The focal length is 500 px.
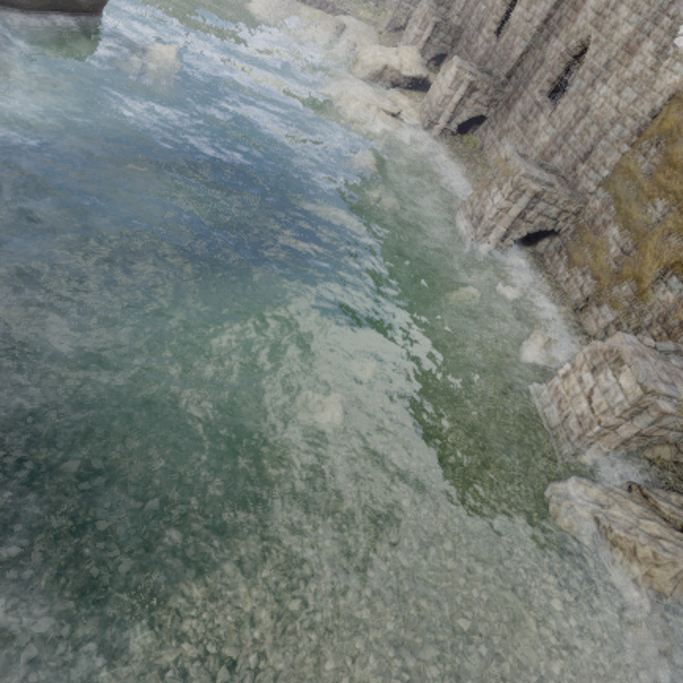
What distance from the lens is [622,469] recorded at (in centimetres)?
1332

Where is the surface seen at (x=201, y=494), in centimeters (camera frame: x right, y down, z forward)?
(-252, 274, 975)

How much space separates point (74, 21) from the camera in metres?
18.0

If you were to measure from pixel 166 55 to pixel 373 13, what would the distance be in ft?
80.7

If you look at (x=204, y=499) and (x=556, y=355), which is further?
(x=556, y=355)

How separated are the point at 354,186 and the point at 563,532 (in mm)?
14690

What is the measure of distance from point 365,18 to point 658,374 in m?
35.4

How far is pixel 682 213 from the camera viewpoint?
14.5 metres

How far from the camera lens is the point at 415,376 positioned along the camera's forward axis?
45.6 feet

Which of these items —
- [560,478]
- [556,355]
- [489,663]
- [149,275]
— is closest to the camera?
[489,663]

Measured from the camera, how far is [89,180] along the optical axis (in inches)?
589

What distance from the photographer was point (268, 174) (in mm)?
19104

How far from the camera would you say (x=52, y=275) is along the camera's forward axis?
39.5 feet

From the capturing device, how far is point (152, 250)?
1414 centimetres

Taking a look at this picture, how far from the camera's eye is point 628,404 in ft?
38.4

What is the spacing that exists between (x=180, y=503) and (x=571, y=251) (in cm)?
1621

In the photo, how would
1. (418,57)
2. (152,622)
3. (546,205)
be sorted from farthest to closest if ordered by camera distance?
(418,57) > (546,205) > (152,622)

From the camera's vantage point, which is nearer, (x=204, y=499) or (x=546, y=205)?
(x=204, y=499)

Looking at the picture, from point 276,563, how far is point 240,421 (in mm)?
3025

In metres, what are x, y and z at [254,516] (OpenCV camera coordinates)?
(-1.54, 3.14, 9.70)

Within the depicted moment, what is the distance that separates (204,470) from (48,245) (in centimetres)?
701

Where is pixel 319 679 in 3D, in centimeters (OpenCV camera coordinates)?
(-30, 517, 838)
